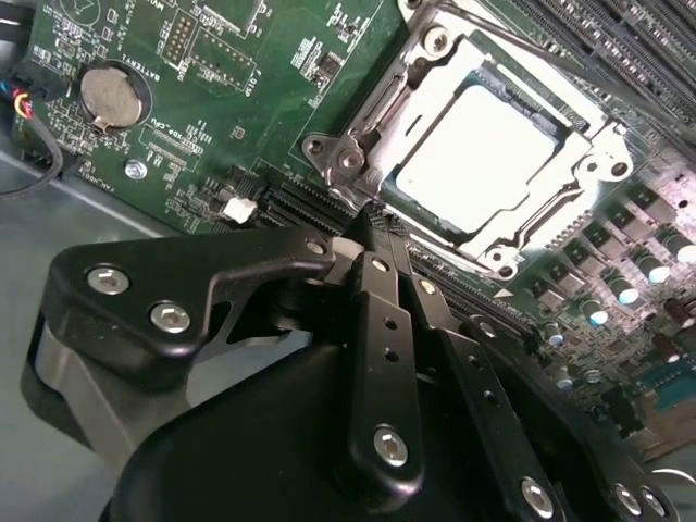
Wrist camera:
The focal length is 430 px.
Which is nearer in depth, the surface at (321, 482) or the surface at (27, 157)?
the surface at (321, 482)
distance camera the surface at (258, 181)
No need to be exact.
146 mm
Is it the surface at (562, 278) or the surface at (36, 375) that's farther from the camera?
the surface at (562, 278)
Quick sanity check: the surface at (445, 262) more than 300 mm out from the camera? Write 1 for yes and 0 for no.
0
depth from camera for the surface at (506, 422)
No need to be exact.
78 mm
